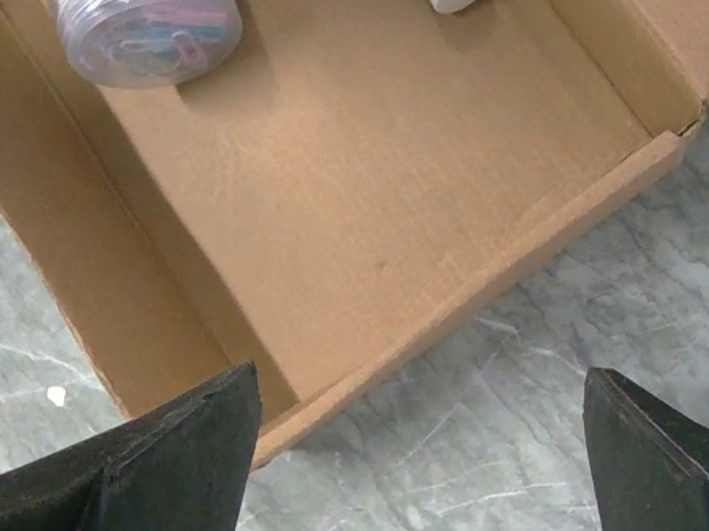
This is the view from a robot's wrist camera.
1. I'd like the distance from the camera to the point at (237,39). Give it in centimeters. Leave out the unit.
26.5
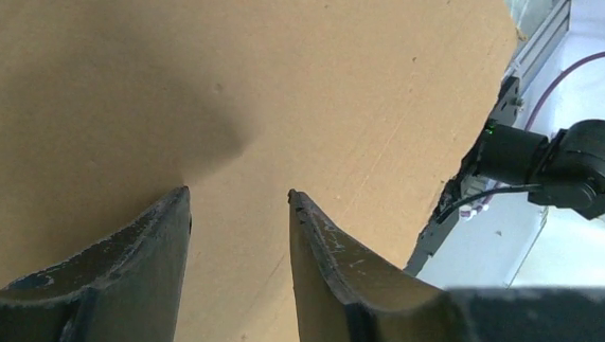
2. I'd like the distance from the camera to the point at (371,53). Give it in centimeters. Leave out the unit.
20.1
